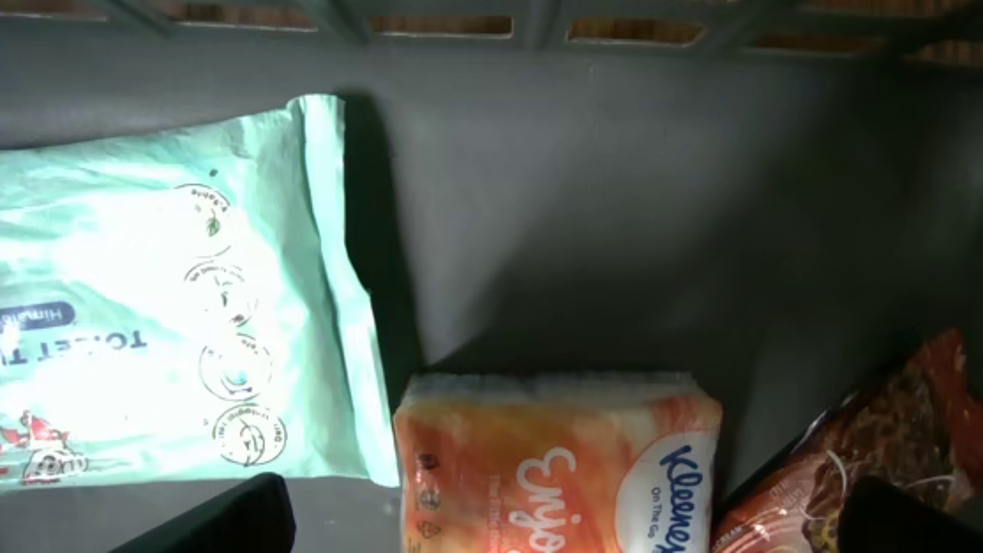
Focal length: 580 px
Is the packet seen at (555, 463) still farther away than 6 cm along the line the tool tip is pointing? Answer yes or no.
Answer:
no
